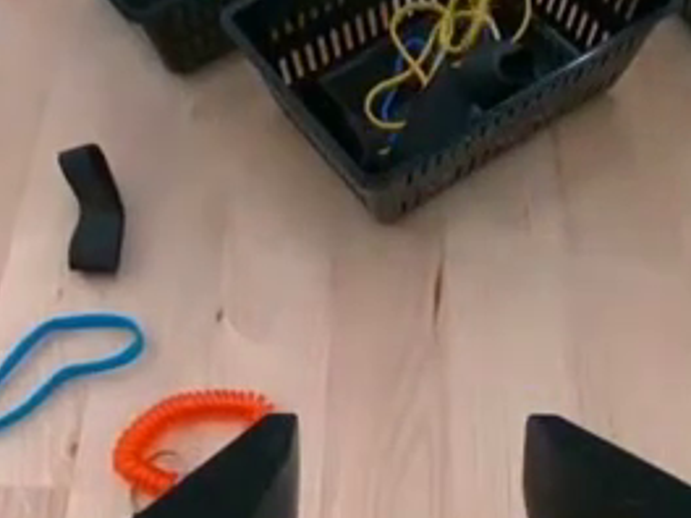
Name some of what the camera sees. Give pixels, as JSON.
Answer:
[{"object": "blue band", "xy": [51, 372]}]

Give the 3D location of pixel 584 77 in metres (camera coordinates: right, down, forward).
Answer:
(0.097, -0.073, 0.350)

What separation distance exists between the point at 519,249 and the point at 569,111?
7.7 centimetres

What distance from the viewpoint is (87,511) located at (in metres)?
0.306

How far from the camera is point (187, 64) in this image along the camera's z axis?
0.402 meters

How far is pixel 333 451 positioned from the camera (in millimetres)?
311

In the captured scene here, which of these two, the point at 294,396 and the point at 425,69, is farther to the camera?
the point at 425,69

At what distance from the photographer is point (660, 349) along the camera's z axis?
12.69 inches

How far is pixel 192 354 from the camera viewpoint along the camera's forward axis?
1.103ft

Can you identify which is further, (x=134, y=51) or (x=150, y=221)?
(x=134, y=51)

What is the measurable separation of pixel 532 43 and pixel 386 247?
13.0 centimetres

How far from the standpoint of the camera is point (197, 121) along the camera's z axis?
39.8cm

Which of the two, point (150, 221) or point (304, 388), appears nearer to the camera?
point (304, 388)

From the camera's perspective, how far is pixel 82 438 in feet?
1.053

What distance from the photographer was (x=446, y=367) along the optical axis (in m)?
0.325

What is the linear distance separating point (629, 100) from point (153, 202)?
0.712 feet

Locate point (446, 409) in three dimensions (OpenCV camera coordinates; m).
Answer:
(0.038, 0.057, 0.316)

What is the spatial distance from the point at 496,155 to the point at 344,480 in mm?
154
